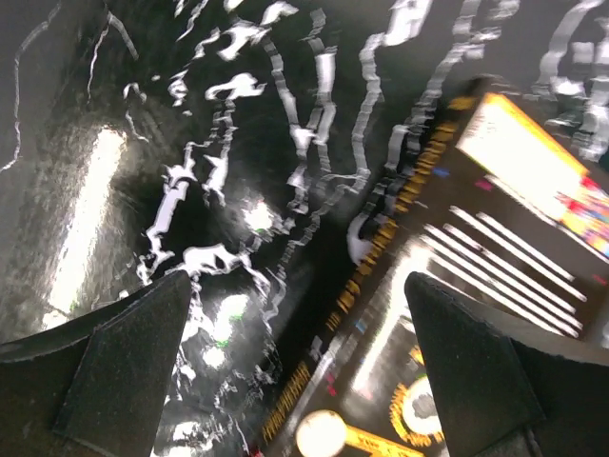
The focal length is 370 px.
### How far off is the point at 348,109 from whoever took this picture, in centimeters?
The point at 348,109 has a depth from the camera of 17.2 cm.

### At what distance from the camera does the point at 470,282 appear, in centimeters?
In this image, the depth of the point at 470,282 is roughly 17.1 cm.

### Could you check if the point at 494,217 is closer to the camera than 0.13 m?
No

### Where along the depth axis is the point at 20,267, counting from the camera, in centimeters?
The distance from the camera to the point at 20,267 is 14.8 cm.

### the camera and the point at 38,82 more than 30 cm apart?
No

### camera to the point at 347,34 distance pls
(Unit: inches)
From the lens, the point at 347,34 is about 6.5 in away.

